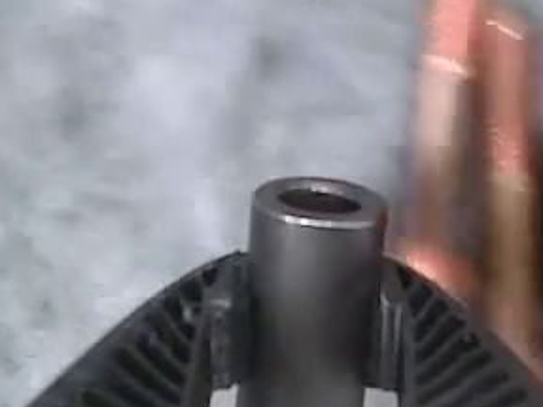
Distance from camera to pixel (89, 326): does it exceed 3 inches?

Yes

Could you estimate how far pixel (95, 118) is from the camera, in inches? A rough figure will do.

6 inches

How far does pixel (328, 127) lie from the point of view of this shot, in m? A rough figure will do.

0.15 metres

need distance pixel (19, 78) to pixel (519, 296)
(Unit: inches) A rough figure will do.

4 inches

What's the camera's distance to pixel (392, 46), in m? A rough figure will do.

0.15 metres

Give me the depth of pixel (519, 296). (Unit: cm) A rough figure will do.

16 centimetres

